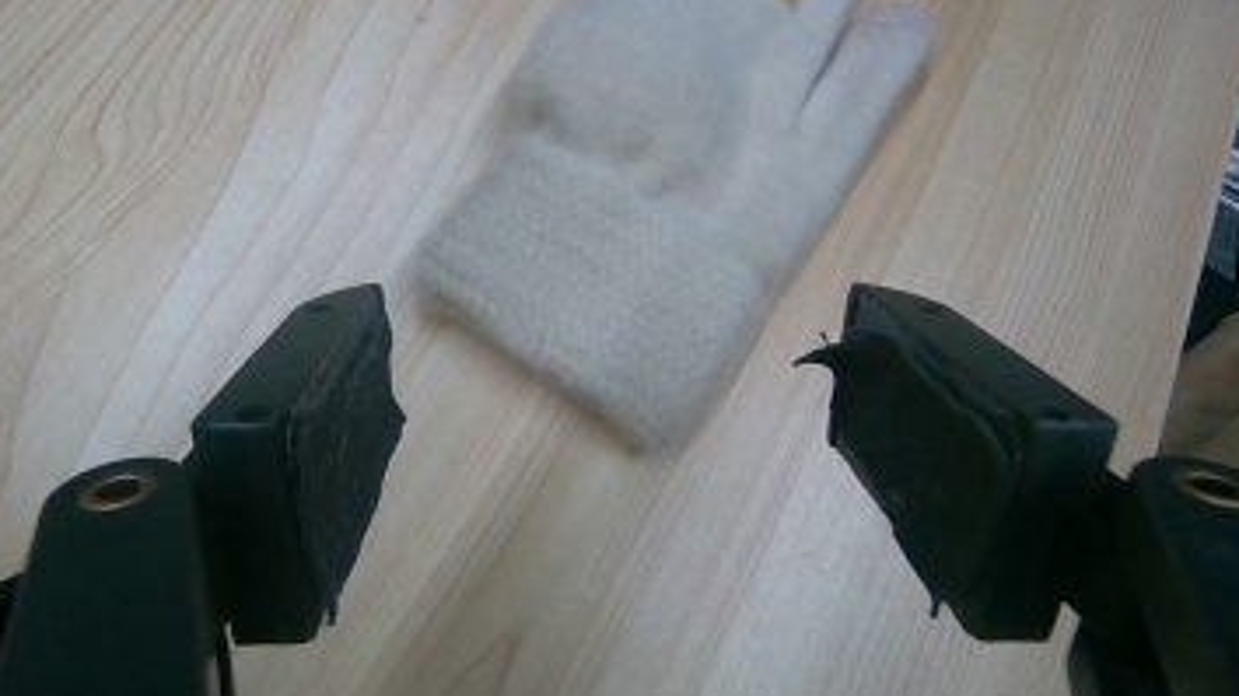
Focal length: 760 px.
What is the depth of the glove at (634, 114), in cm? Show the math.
Real size: about 9.0 cm
Endpoints: (529, 50), (821, 229)
Size in pixels = sqrt((821 - 529)^2 + (229 - 50)^2) = 342 px
Depth = focal length * real size / size in pixels = 760 * 9.0 / 342 = 20.0 cm
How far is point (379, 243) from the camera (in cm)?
19.5
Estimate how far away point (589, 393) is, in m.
0.174
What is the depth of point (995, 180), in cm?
22.4
